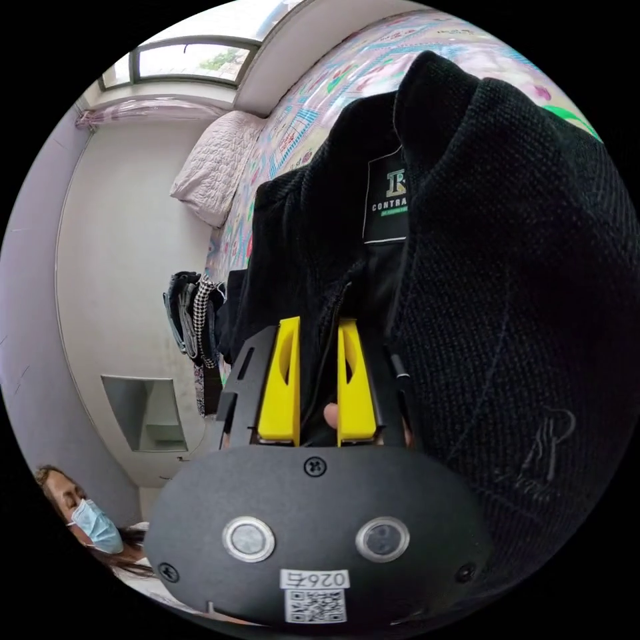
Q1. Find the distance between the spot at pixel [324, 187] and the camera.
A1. around 4 in

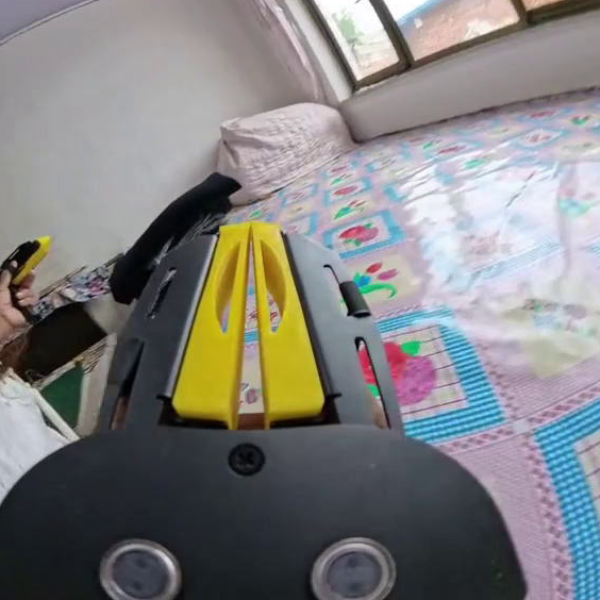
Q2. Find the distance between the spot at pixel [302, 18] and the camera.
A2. around 61 in

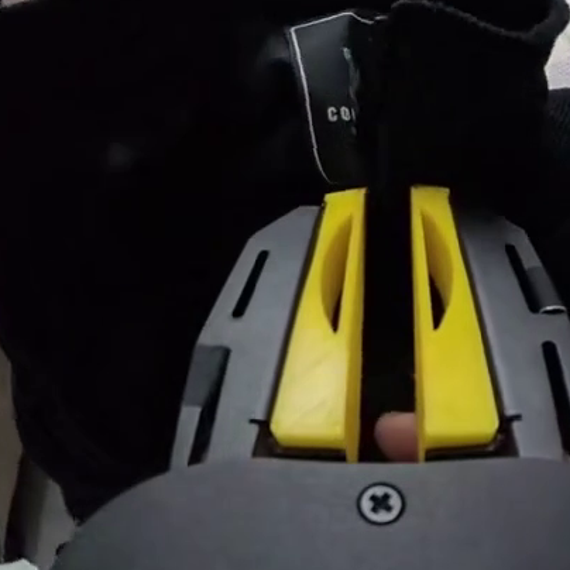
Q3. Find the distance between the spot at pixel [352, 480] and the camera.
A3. around 2 in

